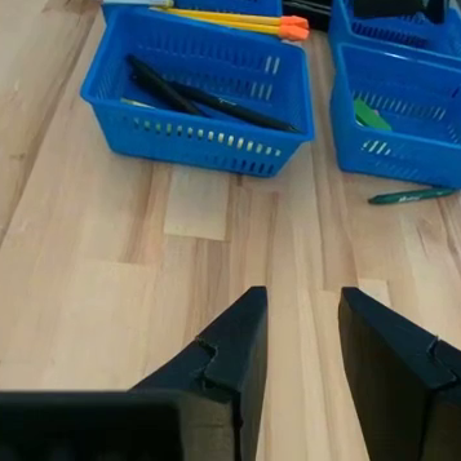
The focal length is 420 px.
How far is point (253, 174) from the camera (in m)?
0.327
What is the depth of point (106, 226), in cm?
27.4
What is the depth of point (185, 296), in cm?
26.0
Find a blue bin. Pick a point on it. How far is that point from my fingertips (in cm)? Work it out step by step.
Where the fingertips would meet: at (307, 302), depth ~ 10.9 cm
Blue bin: at (238, 65), depth ~ 35.6 cm
Ahead = object depth - fingertip depth = 35.6 - 10.9 = 24.7 cm
Right of the fingertips ~ -3.5 cm
Down from the fingertips ~ -16.0 cm
Distance = sqrt(ahead**2 + right**2 + down**2) = sqrt(24.7**2 + (-3.5)**2 + (-16.0)**2) = 29.6 cm
